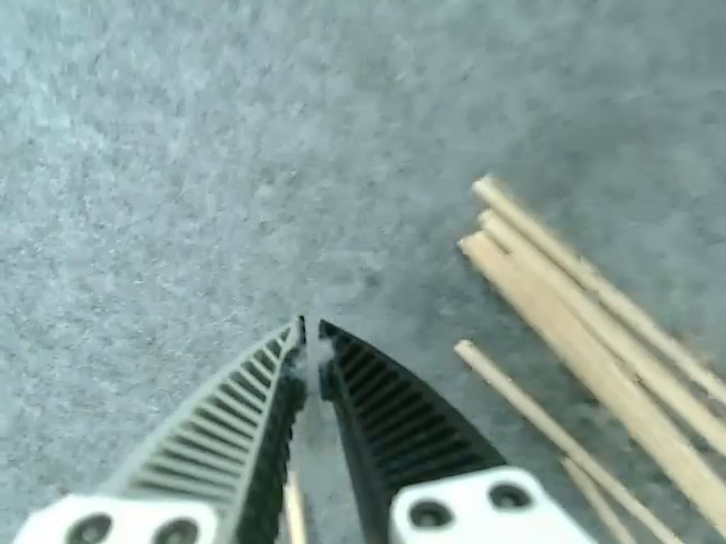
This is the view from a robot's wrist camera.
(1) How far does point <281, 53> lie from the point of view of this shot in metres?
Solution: 0.192 metres
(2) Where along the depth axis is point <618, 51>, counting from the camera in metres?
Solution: 0.193 metres
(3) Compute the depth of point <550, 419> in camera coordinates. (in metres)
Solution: 0.218 metres
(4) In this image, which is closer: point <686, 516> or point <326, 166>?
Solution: point <326, 166>
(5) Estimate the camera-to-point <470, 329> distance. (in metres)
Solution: 0.212 metres
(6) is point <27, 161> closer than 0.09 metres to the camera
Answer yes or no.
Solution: no
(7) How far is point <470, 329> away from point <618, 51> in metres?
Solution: 0.119 metres
